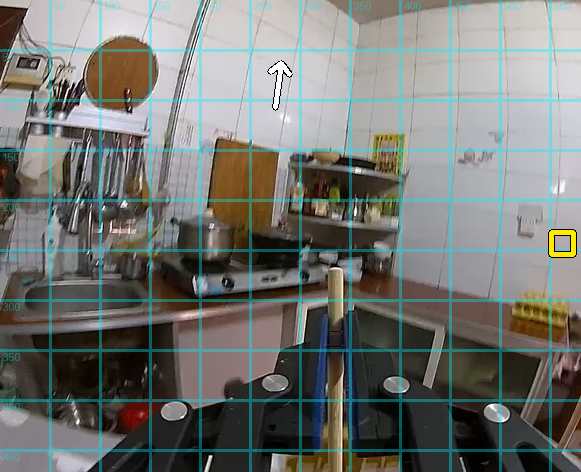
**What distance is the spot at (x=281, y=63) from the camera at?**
1.8 m

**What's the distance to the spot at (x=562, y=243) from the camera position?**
1.3 m

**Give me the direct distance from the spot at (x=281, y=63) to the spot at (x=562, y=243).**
2.0 m

